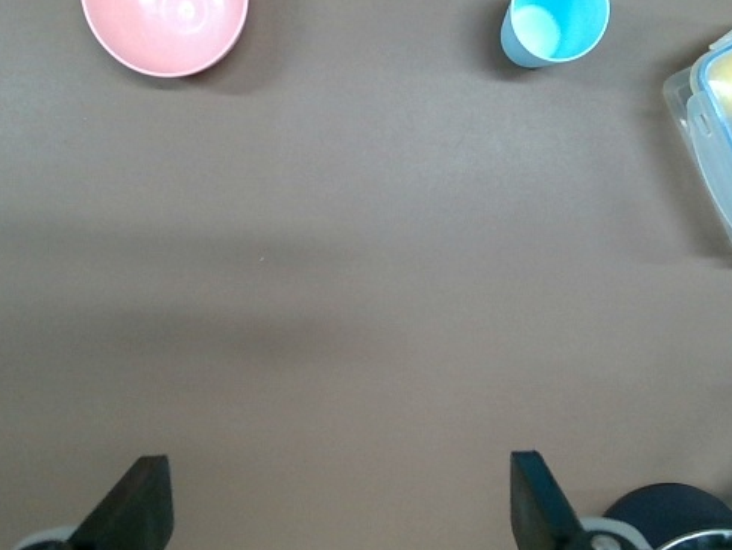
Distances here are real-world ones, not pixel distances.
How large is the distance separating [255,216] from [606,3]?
34.3 centimetres

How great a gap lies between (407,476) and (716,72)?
0.454 meters

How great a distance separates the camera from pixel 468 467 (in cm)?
57.7

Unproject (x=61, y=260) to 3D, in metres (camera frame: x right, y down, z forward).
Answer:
(-0.284, -0.014, 0.544)

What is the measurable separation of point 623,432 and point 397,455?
0.226 meters

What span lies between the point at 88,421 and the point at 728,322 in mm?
629

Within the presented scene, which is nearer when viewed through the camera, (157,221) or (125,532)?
(125,532)

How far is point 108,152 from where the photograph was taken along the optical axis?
20.74 inches

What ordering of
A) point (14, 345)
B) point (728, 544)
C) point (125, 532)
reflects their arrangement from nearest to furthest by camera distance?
point (125, 532) → point (728, 544) → point (14, 345)

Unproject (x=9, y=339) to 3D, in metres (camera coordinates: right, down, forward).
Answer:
(-0.339, 0.061, 0.557)

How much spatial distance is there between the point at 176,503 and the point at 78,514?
0.326 feet

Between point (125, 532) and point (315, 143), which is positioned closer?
point (125, 532)

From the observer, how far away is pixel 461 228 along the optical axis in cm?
53.6

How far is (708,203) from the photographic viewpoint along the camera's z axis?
531mm

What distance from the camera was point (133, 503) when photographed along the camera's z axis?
5.11 inches

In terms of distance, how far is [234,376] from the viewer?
0.562 m

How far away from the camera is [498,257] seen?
0.541 metres

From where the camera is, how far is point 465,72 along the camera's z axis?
51.3cm

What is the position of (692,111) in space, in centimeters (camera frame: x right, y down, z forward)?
(27.0, -13.6, 46.2)

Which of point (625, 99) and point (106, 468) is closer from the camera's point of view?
point (625, 99)

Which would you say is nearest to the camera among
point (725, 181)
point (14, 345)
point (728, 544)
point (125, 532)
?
point (125, 532)

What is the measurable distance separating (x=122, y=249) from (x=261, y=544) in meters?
0.323

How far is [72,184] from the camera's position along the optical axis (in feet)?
1.745
